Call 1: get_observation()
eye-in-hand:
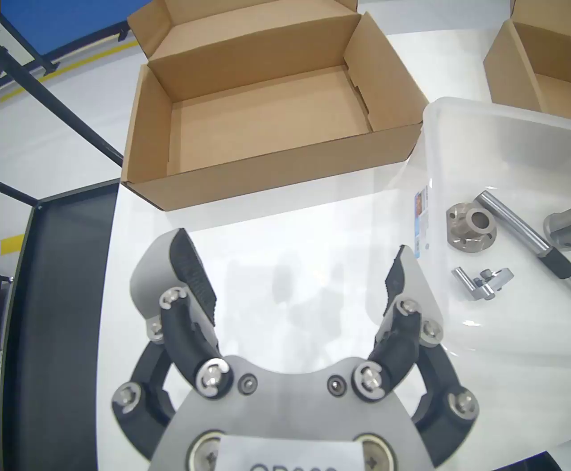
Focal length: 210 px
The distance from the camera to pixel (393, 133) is 21.3 centimeters.
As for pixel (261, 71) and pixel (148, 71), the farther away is pixel (261, 71).
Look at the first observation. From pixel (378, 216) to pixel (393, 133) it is 8.8 centimeters.
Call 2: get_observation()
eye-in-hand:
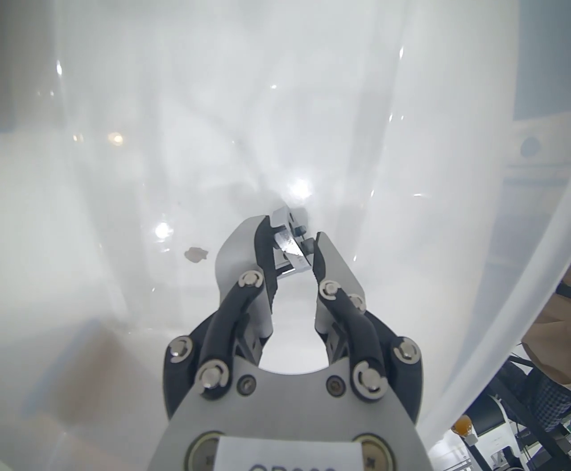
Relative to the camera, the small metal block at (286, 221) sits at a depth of 13.1 centimeters.
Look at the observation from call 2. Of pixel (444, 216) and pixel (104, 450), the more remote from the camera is pixel (104, 450).
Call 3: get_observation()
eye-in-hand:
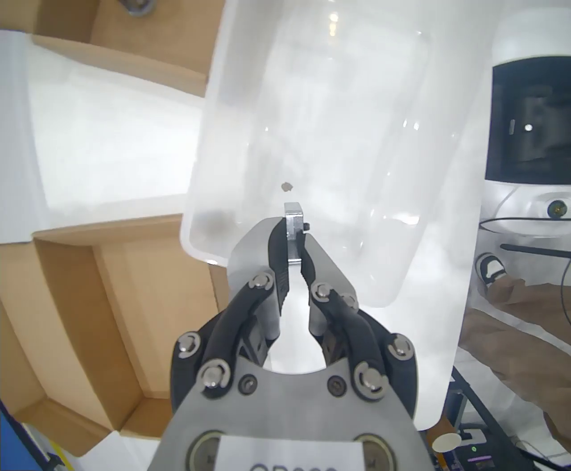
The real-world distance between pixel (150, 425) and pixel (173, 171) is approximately 36.9 centimeters.
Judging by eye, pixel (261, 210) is 26.9 centimeters from the camera.
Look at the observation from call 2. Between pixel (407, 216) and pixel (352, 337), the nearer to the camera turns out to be pixel (352, 337).
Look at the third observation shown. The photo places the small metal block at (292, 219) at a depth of 13.3 centimeters.
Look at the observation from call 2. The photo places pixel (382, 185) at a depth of 14.5 centimeters.
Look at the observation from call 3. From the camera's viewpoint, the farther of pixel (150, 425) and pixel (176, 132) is pixel (150, 425).
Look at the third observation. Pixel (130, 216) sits 28.4 centimeters from the camera.
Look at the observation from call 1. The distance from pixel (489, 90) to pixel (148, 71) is 50.0 centimeters.
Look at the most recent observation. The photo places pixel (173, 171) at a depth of 26.6 centimeters.
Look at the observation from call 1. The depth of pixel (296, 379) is 6.1 centimeters.
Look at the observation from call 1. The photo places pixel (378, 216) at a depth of 24.1 centimeters.
